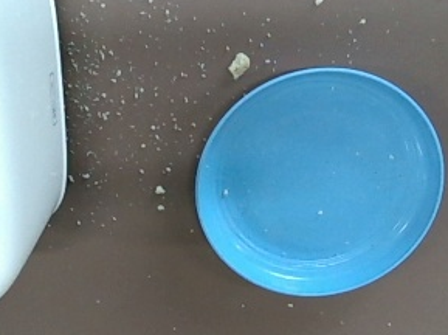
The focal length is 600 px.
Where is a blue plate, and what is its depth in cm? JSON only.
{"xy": [323, 169], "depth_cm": 49.2}
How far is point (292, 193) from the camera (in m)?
0.501
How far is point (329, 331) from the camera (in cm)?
56.5
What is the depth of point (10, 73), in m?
0.330
